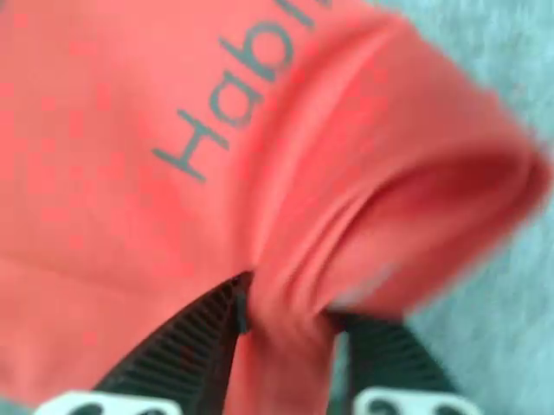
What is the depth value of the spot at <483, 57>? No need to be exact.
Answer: 13 centimeters
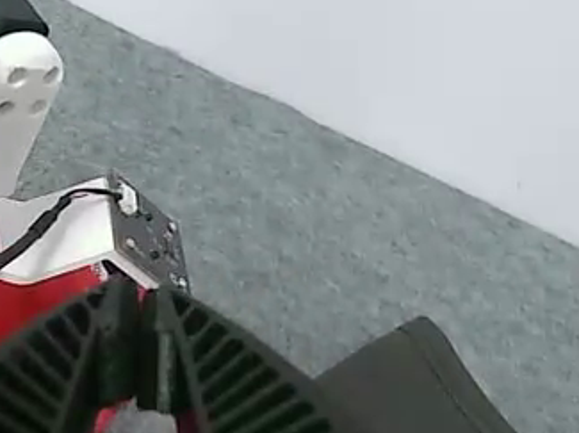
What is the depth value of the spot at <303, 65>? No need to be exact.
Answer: 61 centimeters
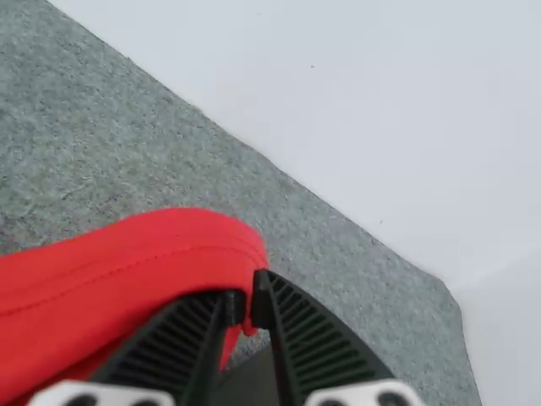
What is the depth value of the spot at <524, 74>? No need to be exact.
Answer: 39 centimeters
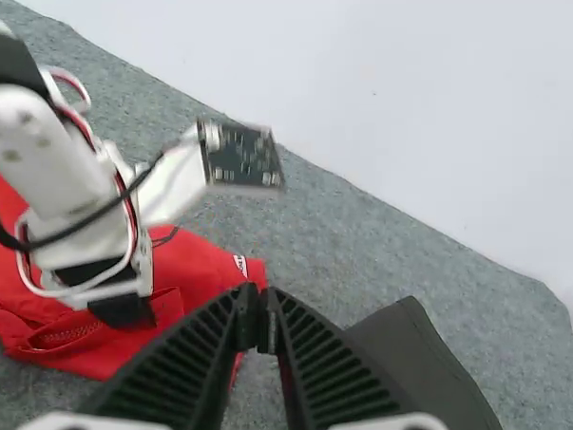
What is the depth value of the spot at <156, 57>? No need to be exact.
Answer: 57 centimeters
